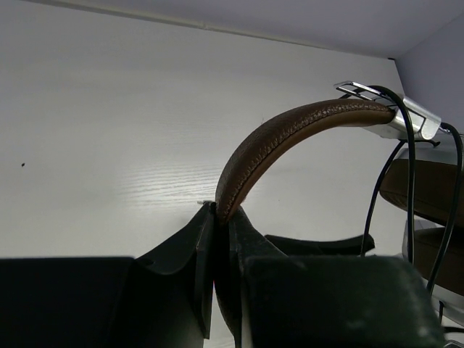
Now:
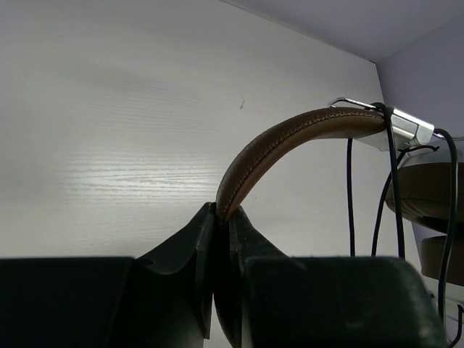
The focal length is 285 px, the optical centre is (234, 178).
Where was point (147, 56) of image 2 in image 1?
[180, 94]
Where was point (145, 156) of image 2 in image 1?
[185, 175]
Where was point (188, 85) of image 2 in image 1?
[214, 113]
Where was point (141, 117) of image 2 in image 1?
[179, 144]
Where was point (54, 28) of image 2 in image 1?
[112, 86]
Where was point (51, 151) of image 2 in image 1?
[118, 179]
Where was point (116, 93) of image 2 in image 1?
[159, 128]
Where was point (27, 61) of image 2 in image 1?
[97, 115]
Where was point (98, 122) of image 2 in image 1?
[148, 153]
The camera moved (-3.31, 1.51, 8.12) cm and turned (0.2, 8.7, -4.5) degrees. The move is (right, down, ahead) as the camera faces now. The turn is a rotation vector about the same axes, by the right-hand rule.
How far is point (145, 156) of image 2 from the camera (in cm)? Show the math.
In image 1: (185, 175)
Lens distortion: small
With the camera's turn undone = (185, 175) rotated by (-0.2, -8.7, 4.5) degrees = (139, 170)
Disparity in y = 170 - 156 = 14 px
Pixels from centre = 170 - 178 = -8 px
Depth = (focal length · move down - pixels from centre · move ahead) / disparity = (285 · 1.51 - (-8) · 8.12) / 14 = (430.35 - (-64.96)) / 14 = 495.31 / 14 = 35.4 cm
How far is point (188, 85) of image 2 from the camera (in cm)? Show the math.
In image 1: (214, 113)
Lens distortion: small
With the camera's turn undone = (214, 113) rotated by (-0.2, -8.7, 4.5) degrees = (175, 110)
Disparity in y = 110 - 85 = 25 px
Pixels from centre = 110 - 178 = -68 px
Depth = (focal length · move down - pixels from centre · move ahead) / disparity = (285 · 1.51 - (-68) · 8.12) / 25 = (430.35 - (-552.16)) / 25 = 982.51 / 25 = 39.3 cm
